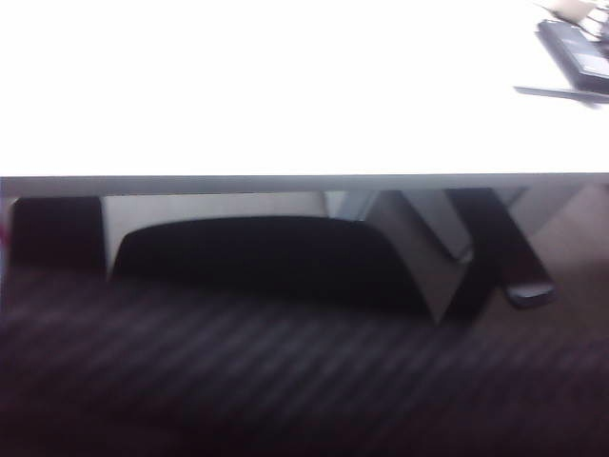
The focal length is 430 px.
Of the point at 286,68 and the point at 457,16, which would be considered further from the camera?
the point at 457,16

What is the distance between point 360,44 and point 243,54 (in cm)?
18.4

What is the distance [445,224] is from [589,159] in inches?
39.46

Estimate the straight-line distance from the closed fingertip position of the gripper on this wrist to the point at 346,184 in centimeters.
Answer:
35.2

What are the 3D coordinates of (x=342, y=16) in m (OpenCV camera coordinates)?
(0.044, -0.319, 0.649)

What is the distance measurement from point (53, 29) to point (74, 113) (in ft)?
0.470

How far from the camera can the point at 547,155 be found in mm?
547

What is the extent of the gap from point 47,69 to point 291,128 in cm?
23.8

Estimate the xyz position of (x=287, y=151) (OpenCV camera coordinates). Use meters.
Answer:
(-0.024, -0.077, 0.426)

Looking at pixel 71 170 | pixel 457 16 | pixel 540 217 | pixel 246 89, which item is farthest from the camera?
pixel 540 217

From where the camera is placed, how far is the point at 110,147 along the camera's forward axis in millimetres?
371

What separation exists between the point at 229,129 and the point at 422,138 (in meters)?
0.222

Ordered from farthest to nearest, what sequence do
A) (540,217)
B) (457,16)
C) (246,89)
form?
(540,217) → (457,16) → (246,89)

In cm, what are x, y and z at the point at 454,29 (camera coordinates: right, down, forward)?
(23.7, -33.6, 72.8)

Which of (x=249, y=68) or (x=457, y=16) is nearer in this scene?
(x=249, y=68)

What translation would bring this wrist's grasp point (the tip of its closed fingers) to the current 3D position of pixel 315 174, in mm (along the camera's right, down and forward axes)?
(12, -91, 321)

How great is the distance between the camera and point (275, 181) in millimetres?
405

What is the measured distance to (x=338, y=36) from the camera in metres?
0.606

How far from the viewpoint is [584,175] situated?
0.547m

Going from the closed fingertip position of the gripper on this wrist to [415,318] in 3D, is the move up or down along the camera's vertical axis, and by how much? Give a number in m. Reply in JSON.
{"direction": "down", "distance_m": 0.068}

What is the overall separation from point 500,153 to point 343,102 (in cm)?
19.8

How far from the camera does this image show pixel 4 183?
1.083 feet

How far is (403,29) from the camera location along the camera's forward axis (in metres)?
0.674

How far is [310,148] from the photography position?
0.438 meters

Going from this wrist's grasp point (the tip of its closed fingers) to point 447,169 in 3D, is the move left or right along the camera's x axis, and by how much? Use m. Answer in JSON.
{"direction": "right", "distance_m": 0.157}

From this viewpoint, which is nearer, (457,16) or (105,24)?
(105,24)

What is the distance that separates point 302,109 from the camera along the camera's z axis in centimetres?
47.5
